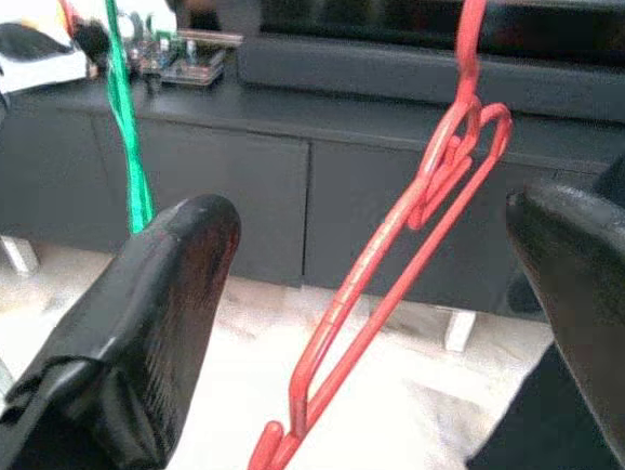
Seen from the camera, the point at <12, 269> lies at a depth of 1224 mm.
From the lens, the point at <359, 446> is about 861 mm away.
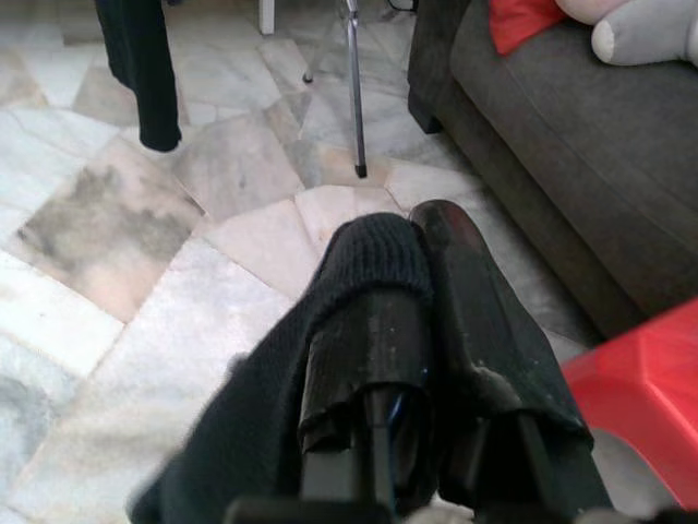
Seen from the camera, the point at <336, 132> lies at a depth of 1190 mm.
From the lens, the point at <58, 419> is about 700 mm away.
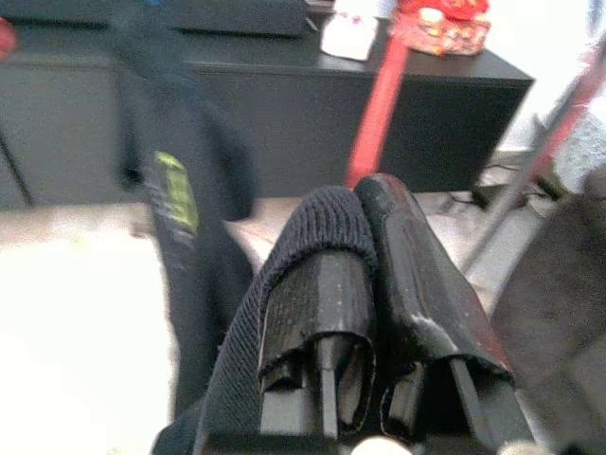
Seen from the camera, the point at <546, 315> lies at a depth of 804 mm.
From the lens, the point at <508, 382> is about 68 mm away.
